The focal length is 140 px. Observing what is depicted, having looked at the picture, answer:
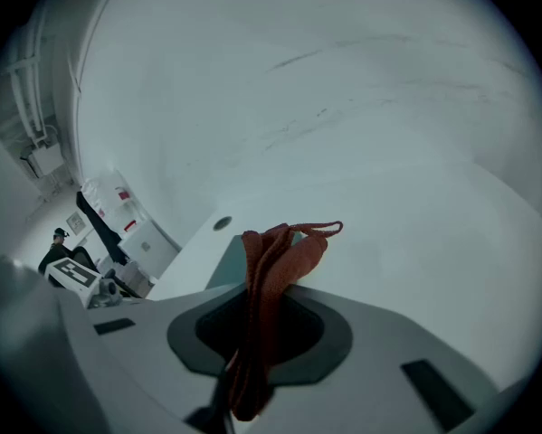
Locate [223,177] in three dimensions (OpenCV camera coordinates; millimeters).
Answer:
(-157, -132, 435)

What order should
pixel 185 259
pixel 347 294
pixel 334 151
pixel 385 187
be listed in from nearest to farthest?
pixel 347 294, pixel 385 187, pixel 334 151, pixel 185 259

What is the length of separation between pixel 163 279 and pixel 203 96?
514mm

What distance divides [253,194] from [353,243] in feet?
1.104

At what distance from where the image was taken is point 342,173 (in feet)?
1.060

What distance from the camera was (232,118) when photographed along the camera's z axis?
1.013ft

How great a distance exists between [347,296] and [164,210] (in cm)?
92.2

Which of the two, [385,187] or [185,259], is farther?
[185,259]

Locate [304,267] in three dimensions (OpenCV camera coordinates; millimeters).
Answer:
(27, 40, 105)

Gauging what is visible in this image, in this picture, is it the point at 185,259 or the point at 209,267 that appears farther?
the point at 185,259

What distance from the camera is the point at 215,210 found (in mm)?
517

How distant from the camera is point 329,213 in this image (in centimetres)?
25.0

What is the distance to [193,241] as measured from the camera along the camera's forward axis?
0.389 metres

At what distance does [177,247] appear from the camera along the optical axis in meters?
0.962

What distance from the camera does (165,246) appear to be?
891 mm

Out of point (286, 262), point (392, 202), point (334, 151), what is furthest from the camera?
point (334, 151)

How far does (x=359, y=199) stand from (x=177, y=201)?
725 mm

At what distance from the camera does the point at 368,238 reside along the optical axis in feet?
0.580

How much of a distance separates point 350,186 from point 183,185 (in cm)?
60.6

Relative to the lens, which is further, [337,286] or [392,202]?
[392,202]

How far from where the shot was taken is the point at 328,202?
28.1cm

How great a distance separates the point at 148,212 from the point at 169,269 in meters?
0.786

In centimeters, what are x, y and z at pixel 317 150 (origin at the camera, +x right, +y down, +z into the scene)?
(11.4, -16.4, 30.9)
